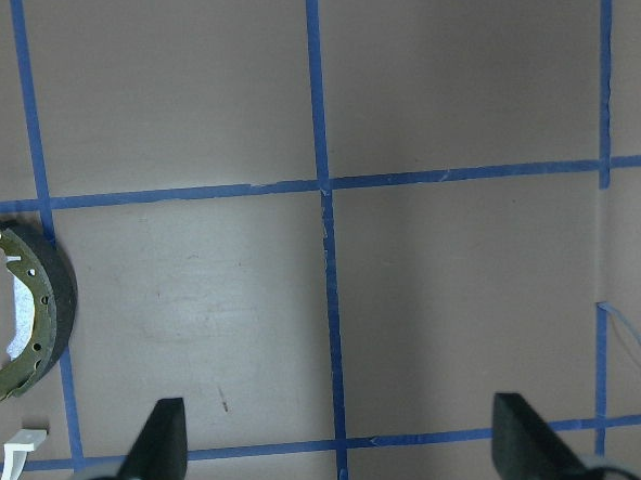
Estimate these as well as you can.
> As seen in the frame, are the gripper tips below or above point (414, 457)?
Above.
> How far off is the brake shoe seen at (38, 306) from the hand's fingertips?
347 mm.
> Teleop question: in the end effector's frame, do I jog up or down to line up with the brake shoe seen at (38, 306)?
Down.
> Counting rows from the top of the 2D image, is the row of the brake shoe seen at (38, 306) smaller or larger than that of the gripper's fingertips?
Smaller.
